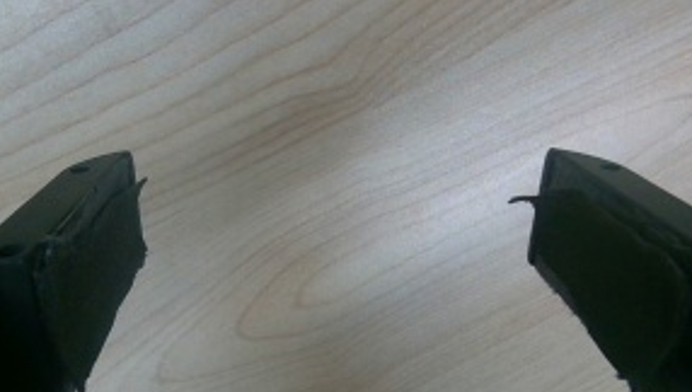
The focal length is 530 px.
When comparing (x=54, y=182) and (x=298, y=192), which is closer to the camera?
(x=54, y=182)

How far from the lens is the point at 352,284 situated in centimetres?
17.3

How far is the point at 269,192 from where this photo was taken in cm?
16.4

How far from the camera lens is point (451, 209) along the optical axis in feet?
0.571

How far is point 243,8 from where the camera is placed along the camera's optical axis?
15.4 cm

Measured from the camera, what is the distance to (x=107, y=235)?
0.087 meters

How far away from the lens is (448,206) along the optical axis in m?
0.174

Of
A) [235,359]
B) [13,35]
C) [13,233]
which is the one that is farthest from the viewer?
[235,359]

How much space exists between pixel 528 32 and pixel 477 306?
9.0 cm

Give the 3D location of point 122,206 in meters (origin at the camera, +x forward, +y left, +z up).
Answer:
(0.094, 0.041, -0.002)

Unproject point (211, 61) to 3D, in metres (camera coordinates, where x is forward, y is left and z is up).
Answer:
(0.155, 0.041, 0.041)

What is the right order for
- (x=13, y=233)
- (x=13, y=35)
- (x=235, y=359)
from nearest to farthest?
(x=13, y=233) < (x=13, y=35) < (x=235, y=359)

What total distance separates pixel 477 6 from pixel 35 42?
13.4cm

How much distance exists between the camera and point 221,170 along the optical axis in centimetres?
16.0

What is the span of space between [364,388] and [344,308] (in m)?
0.029

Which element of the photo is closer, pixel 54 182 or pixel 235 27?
pixel 54 182

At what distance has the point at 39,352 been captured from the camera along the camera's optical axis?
69 millimetres

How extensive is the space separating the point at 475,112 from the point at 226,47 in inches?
3.17

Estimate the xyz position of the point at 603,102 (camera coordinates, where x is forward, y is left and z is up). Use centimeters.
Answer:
(17.7, -8.3, 3.0)

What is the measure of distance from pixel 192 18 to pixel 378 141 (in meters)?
0.068

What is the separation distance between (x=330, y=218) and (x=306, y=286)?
24 mm

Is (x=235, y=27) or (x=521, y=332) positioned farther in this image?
(x=521, y=332)

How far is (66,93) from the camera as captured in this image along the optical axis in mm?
150
